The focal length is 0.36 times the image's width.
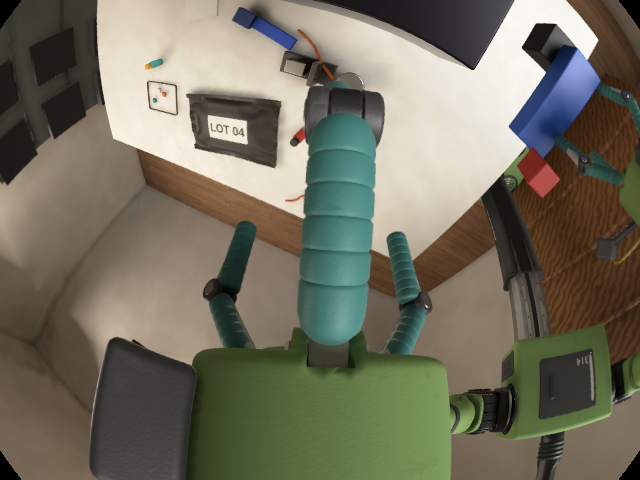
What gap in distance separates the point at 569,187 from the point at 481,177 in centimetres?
83.3

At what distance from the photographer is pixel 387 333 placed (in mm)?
2284

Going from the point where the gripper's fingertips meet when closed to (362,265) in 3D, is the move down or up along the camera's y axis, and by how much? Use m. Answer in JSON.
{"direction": "down", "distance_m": 0.029}

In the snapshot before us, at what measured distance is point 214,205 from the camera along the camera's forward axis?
2272 mm

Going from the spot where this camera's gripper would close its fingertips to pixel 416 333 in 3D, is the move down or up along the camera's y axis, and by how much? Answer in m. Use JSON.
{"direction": "down", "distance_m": 0.070}

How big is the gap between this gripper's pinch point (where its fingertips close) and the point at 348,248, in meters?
0.094

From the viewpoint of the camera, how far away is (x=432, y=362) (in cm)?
4.4

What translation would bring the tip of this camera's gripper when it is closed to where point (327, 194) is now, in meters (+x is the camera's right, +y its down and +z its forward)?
(-0.002, 0.017, -0.090)

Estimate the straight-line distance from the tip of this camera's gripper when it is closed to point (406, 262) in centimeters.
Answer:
6.1

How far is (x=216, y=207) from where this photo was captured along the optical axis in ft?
7.505

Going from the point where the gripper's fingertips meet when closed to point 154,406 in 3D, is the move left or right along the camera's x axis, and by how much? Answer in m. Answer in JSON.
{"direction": "left", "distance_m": 0.036}

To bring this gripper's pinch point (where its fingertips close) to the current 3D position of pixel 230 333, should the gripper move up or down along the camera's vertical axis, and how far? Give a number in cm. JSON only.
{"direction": "down", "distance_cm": 6.6}

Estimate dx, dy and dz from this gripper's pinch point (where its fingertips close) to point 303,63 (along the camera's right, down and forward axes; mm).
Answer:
(-42, -387, 300)

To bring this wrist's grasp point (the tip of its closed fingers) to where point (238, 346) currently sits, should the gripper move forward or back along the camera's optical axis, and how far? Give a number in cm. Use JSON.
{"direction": "back", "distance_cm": 4.3}

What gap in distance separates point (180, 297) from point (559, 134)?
243.3 cm

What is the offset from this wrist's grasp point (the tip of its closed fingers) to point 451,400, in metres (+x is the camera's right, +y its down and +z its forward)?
(0.237, 0.318, 0.173)

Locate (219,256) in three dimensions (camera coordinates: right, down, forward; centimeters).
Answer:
(-103.7, 17.0, 222.5)

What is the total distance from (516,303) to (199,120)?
123.0 centimetres

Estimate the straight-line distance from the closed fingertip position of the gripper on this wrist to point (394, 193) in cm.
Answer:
62.4

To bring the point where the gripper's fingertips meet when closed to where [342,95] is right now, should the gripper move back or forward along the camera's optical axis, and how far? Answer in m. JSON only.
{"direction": "back", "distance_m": 0.089}
